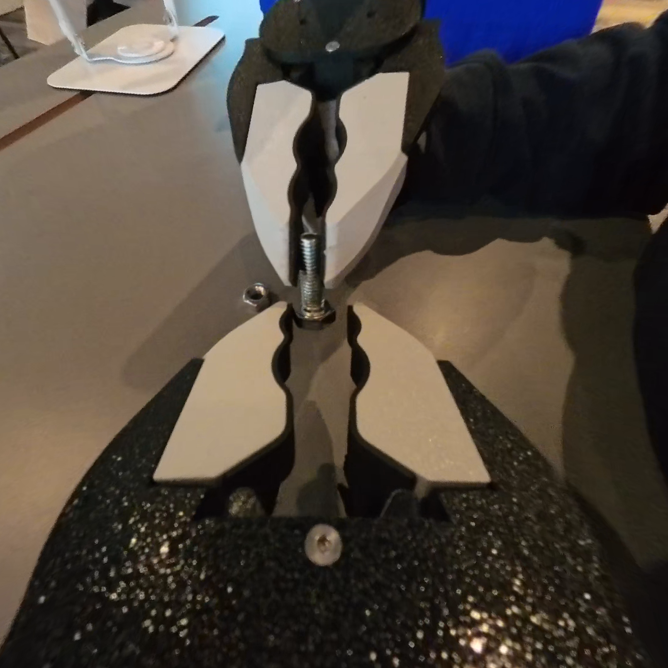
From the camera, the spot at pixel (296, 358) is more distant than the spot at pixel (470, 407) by 10.5 centimetres.
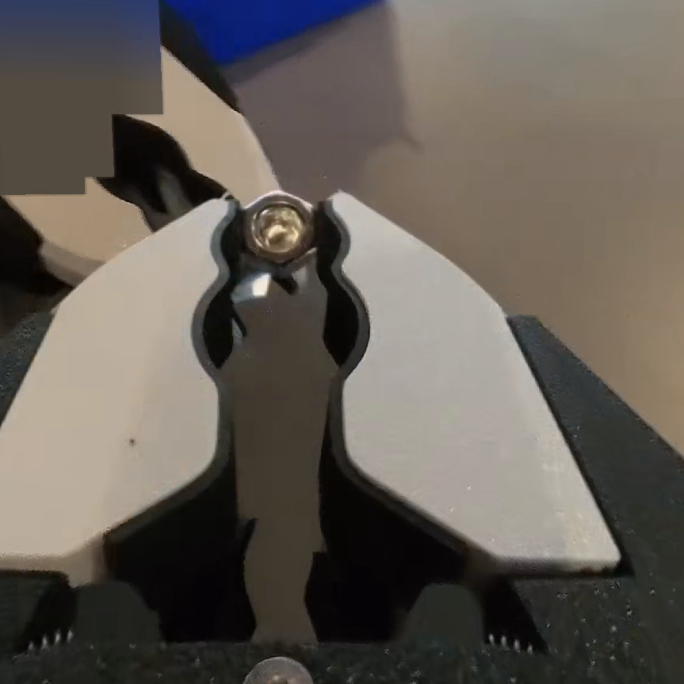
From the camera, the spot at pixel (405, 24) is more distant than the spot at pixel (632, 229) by 10.1 centimetres.
